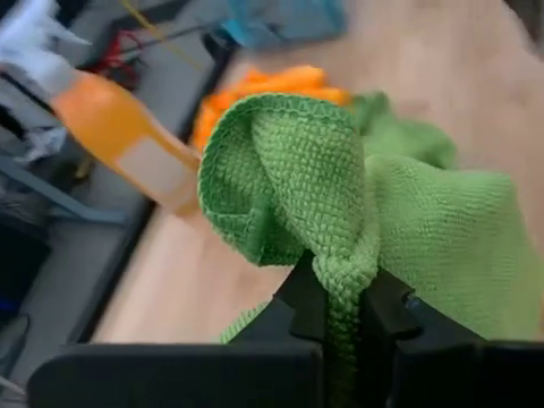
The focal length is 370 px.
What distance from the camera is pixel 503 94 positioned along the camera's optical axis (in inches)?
13.96

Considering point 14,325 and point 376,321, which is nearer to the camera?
point 376,321

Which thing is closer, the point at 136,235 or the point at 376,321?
the point at 376,321

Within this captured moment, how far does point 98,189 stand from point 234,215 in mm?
2657

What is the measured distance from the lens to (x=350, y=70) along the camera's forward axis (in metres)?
0.492

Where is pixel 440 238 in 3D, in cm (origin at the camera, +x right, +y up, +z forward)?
(5.6, -1.1, 11.8)

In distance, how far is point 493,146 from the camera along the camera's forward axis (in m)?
0.329

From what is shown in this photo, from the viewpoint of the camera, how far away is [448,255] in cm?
11.9

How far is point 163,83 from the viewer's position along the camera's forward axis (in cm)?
285.3

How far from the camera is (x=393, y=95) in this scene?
0.428 meters

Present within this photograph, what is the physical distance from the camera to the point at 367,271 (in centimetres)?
8.2

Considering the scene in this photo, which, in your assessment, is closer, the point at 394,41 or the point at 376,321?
the point at 376,321

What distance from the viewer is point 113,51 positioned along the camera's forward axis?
10.088 ft

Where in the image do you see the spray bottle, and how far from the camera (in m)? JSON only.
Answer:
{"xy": [117, 130], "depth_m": 0.384}

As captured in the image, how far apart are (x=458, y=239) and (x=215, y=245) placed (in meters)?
0.341

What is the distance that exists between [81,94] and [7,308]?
2.508 m

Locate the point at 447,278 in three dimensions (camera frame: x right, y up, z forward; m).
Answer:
(0.059, -0.025, 0.120)

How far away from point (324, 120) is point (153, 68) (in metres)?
3.349
